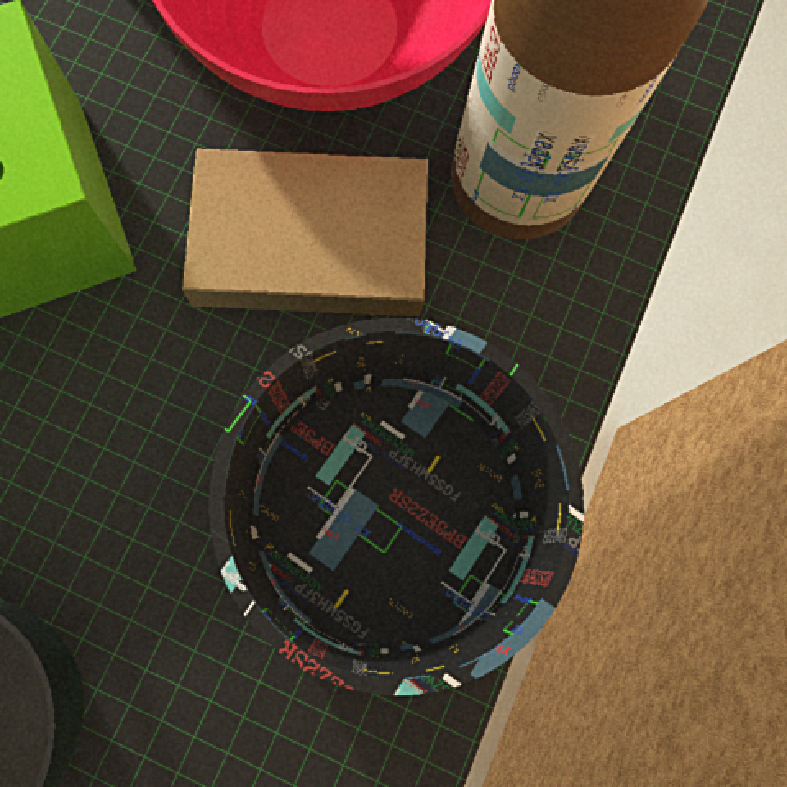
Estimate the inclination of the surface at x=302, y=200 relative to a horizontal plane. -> 0°.
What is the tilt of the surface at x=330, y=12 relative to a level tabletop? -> 0°.
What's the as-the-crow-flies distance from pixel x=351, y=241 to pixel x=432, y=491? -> 10.7 cm.
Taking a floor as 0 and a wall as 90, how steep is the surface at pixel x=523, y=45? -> 90°.
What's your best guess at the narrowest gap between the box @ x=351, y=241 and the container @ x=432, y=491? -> 2.7 cm.
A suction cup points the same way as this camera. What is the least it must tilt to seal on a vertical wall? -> 77°.
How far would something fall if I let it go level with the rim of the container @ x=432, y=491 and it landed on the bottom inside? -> 6.5 cm.
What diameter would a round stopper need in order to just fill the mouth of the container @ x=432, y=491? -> 11.0 cm.
